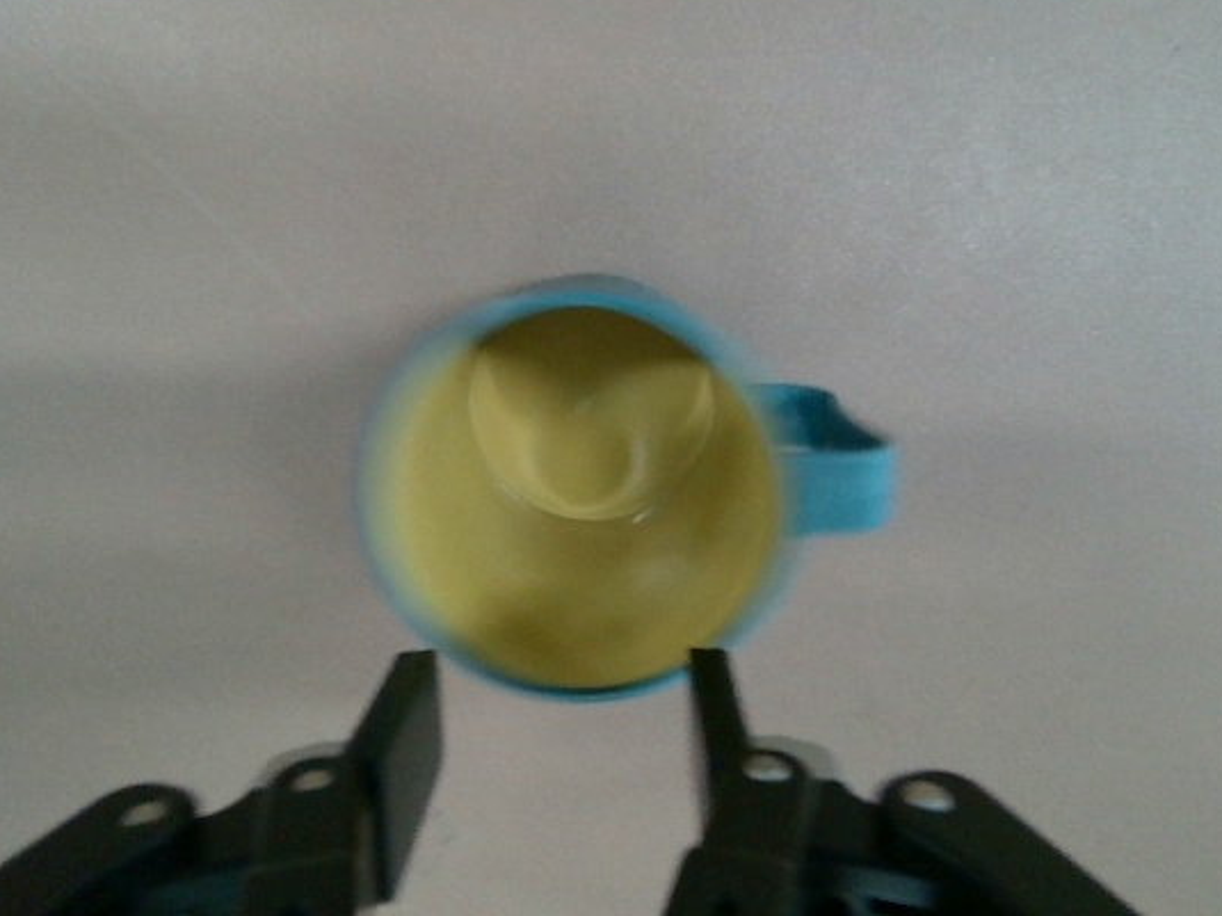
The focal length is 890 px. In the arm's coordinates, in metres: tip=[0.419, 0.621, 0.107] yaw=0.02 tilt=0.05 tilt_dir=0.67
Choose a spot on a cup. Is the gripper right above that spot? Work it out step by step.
Cup: pixel (585, 494)
Going straight down, the gripper lands at: (565, 584)
Gap right in the image ≈ 0.006 m
Gap up in the image ≈ 0.019 m
Image right, in the arm's axes = (cos(yaw), sin(yaw)) = (cos(0.02), sin(0.02)) = (1.000, 0.020)
Image up, in the arm's axes = (-sin(yaw), cos(yaw)) = (-0.020, 1.000)
Move = gap right · image right + gap up · image up = 0.006 · (1.000, 0.020) + 0.019 · (-0.020, 1.000) = (0.006, 0.019) m
Goal = tip + move = (0.419, 0.621) + (0.006, 0.019) = (0.425, 0.640) m
Distance to move = √(0.006² + 0.019²) = 0.01992 m
Lined up (within 0.02 m)? 0.01992 < 0.02, so yes
